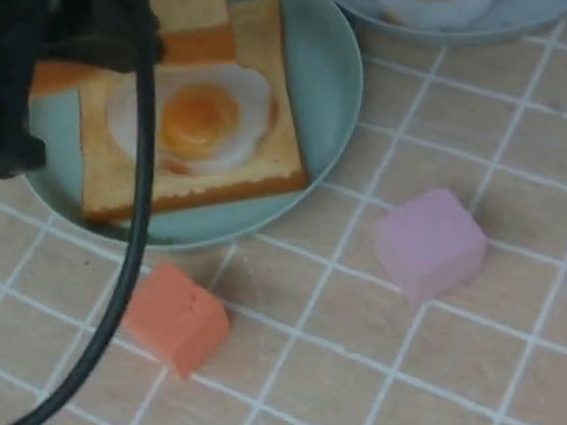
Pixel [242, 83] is 24 millimeters above the tabletop.
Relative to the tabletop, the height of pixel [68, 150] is 0 millimeters.
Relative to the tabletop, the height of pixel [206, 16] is 117 millimeters.
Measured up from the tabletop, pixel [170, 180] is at 18 millimeters.
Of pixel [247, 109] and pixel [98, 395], pixel [247, 109] is higher.
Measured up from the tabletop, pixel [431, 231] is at 34 millimeters.
